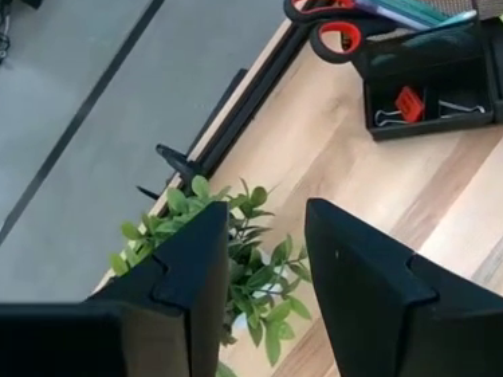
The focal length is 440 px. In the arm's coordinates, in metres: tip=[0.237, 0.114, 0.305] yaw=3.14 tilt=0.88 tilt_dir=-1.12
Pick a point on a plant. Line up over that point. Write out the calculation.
Plant: at (267, 281)
Where the gripper would land: (417, 301)
Offset right in the picture ≈ -0.095 m
Offset up in the picture ≈ 0.013 m
Picture right, in the arm's axes = (cos(yaw), sin(yaw)) = (cos(3.14), sin(3.14)) = (-1.000, 0.002)
Picture up, in the arm's axes = (-sin(yaw), cos(yaw)) = (-0.002, -1.000)
Move = offset right * picture right + offset up * picture up = -0.095 * (-1.000, 0.002) + 0.013 * (-0.002, -1.000) = (0.095, -0.013) m
New position = tip + move = (0.237, 0.114) + (0.095, -0.013) = (0.332, 0.101) m
Distance to move = sqrt(0.095^2 + (-0.013)^2) = 0.096 m
Lined up before moving (within 0.02 m)? 0.096 >= 0.02, so no
